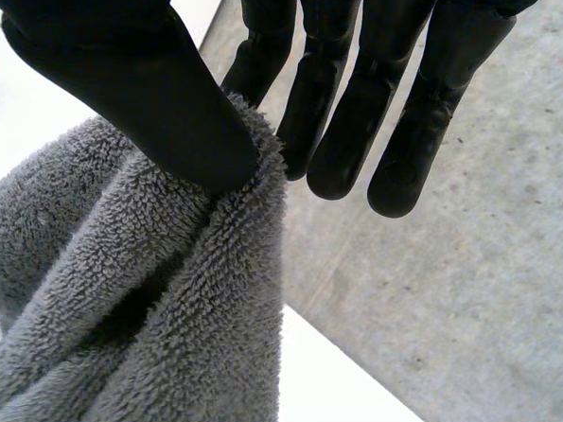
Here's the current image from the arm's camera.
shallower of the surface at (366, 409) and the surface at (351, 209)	The surface at (366, 409)
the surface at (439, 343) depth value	61.4 centimetres
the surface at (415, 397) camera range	62.6 centimetres
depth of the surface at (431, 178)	63.6 centimetres
